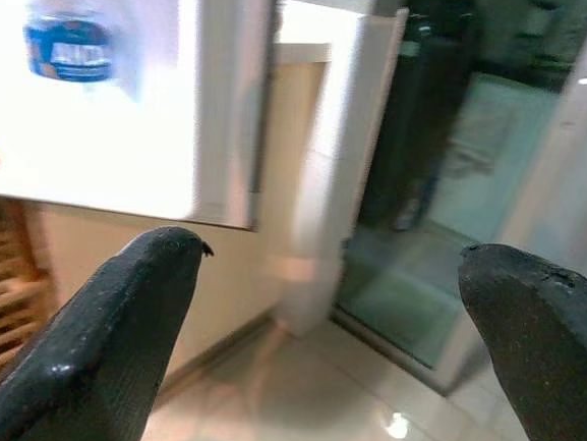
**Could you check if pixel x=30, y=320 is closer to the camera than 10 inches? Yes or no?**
No

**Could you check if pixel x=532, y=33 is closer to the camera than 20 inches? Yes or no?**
No

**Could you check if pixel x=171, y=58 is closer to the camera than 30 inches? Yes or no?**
Yes

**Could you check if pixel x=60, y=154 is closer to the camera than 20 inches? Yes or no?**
Yes

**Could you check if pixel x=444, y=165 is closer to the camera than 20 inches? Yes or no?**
No

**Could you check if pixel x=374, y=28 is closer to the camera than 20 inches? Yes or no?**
No

